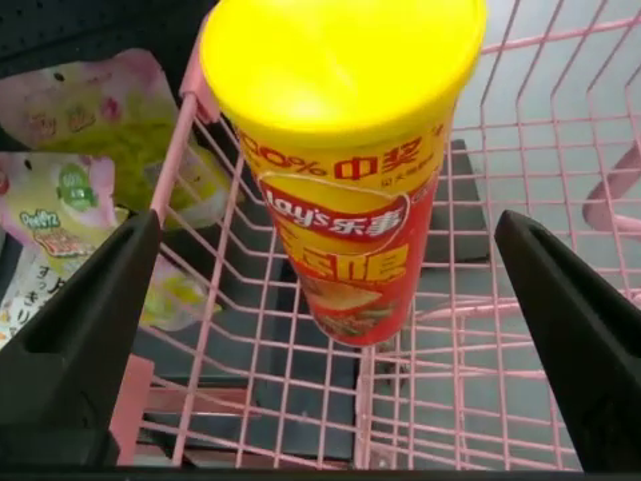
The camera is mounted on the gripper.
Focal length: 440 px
the point at x=51, y=222 distance from viewpoint (cm)	31.3
further back: the point at x=215, y=345 or the can at x=354, y=201	point at x=215, y=345
the point at x=234, y=24 camera range (cm)	10.4
closer to camera (the point at x=70, y=166 vs the point at x=437, y=95)	point at x=437, y=95
nearest to cam (the point at x=140, y=251|the point at x=159, y=148)	point at x=140, y=251
